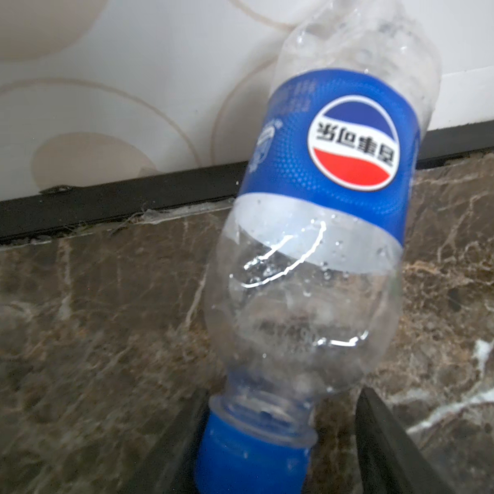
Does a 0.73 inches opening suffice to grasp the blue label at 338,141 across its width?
No
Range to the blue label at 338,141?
About 75 millimeters
